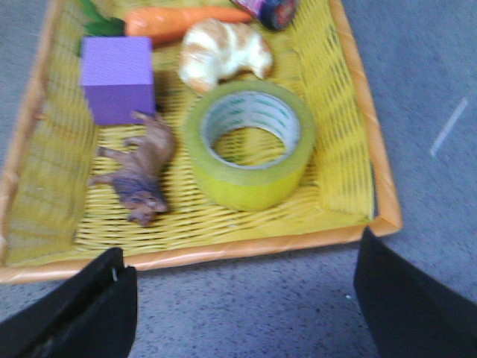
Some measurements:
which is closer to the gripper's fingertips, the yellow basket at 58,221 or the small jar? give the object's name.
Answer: yellow basket
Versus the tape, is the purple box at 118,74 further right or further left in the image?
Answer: left
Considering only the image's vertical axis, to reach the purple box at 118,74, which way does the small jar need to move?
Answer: down
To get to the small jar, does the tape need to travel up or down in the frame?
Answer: up
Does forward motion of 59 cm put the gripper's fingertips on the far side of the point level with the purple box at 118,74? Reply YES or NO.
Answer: YES
